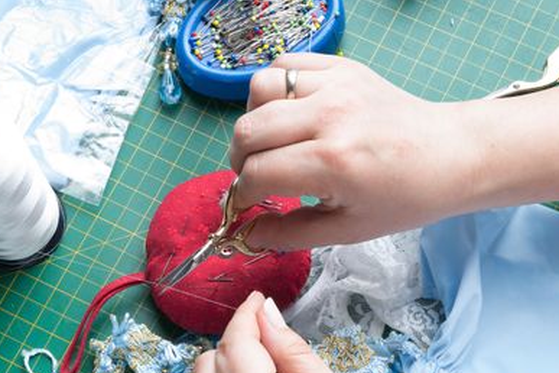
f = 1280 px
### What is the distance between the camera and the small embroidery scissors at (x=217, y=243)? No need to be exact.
approximately 71 cm

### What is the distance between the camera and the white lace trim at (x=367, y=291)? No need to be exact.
approximately 75 cm

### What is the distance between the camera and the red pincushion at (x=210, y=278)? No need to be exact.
approximately 76 cm

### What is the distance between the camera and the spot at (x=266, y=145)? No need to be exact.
approximately 62 cm

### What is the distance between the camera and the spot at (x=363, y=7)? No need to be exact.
approximately 85 cm

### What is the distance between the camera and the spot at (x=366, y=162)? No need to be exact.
approximately 62 cm

